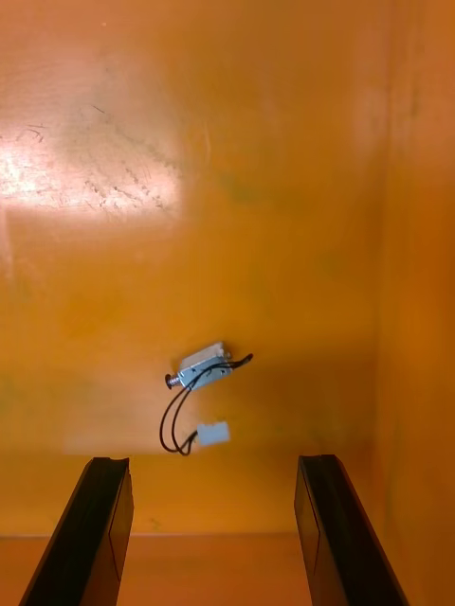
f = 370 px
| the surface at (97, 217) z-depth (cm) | 14 |
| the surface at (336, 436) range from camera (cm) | 17 |
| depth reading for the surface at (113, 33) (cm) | 13 |
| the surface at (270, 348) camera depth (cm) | 16 |
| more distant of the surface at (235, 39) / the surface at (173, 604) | surface at (173, 604) |
